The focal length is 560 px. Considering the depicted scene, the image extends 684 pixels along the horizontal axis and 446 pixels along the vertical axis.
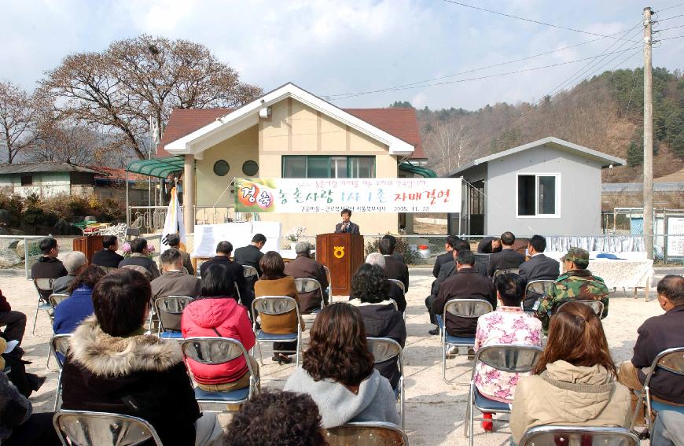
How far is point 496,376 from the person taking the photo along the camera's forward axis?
3.77m

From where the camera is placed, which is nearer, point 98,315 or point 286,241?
point 98,315

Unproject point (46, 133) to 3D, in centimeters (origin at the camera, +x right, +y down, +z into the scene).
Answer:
(-2013, -611, 3797)

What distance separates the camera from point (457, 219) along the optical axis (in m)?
18.4

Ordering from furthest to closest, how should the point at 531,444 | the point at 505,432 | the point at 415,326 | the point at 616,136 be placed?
the point at 616,136 → the point at 415,326 → the point at 505,432 → the point at 531,444

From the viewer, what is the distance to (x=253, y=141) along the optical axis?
698 inches

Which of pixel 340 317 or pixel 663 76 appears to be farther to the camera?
pixel 663 76

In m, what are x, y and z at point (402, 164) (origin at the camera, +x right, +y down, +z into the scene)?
(2.20, -2.10, 20.09)

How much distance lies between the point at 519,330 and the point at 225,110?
19860mm

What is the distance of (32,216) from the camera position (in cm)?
2695

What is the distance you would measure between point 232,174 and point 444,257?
1138 cm

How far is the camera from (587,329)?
2.67m

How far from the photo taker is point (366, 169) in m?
16.1

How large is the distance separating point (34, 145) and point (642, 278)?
42.6 m

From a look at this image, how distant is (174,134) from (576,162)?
13.2 meters

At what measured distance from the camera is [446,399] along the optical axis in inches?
199

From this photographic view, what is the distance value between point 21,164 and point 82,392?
39.5 m

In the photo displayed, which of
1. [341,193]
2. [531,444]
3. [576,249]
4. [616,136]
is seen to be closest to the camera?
[531,444]

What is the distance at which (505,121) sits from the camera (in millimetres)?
73250

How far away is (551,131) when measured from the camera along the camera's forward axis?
64.1m

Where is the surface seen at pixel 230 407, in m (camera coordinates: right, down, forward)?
(-0.86, 1.42, 4.28)

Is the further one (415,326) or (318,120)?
(318,120)

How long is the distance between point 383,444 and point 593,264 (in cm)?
844
